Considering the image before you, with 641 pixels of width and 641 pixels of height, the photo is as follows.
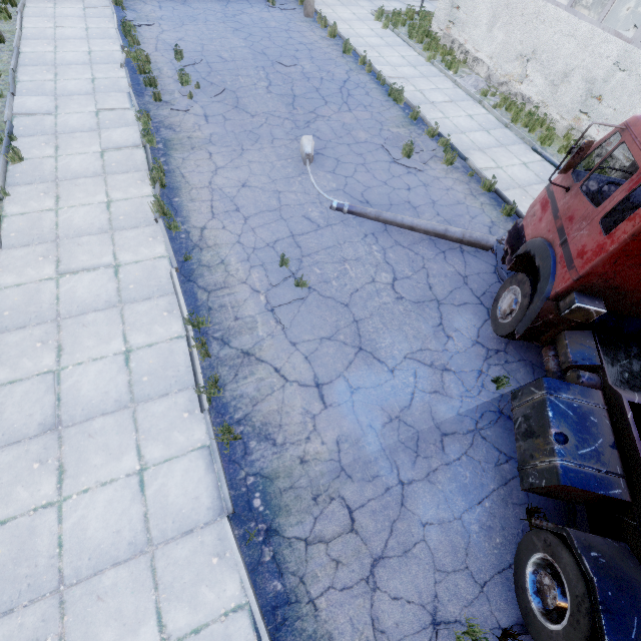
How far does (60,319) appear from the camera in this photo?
565 cm

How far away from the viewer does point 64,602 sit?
3783 millimetres

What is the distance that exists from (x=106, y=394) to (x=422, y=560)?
529 cm

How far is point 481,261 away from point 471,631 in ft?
22.2

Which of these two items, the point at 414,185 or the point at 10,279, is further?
the point at 414,185

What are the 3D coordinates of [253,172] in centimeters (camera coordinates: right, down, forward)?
(-176, -391, 848)

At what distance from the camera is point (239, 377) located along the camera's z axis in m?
5.49

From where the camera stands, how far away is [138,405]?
505 cm

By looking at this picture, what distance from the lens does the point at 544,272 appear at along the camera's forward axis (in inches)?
201

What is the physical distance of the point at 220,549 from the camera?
13.8 feet

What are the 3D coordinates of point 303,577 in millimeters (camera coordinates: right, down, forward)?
(-215, 3341, 4168)

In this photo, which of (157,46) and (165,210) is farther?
(157,46)

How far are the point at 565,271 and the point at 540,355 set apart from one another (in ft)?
7.82

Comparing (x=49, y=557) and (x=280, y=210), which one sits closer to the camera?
(x=49, y=557)

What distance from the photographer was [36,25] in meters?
11.4

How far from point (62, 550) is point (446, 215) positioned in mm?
9741

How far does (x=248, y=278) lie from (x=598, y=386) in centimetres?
606

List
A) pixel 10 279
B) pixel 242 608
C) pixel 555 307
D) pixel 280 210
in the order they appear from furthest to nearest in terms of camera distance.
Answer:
pixel 280 210 > pixel 10 279 > pixel 555 307 > pixel 242 608

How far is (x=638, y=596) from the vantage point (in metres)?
3.24

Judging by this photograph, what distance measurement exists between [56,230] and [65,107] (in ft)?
16.5

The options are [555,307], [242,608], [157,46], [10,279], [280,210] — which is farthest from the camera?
[157,46]

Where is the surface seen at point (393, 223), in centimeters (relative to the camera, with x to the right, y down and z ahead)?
(177, -235, 781)

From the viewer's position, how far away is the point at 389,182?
895 cm
